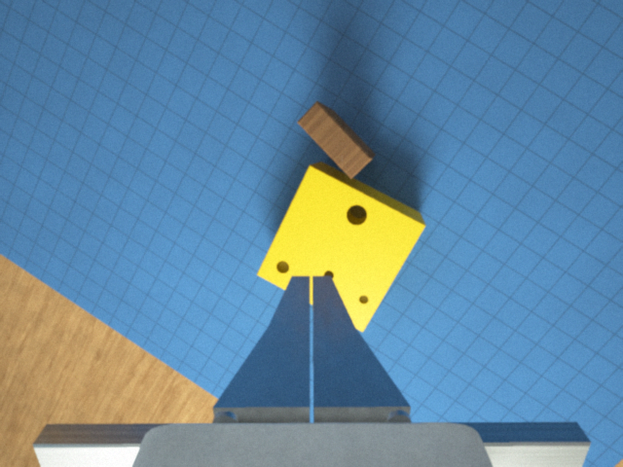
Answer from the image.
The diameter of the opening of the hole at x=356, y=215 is 11 mm.
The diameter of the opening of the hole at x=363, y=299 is 5 mm.
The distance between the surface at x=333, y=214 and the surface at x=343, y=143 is 43 mm.
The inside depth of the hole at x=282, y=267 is 6 mm.
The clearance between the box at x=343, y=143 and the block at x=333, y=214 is 6 mm.
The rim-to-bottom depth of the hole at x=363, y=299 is 4 mm.
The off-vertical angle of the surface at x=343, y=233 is 90°.
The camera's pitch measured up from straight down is 16°.
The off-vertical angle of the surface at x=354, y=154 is 90°.
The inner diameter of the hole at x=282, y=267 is 7 mm.
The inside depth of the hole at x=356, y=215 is 21 mm.
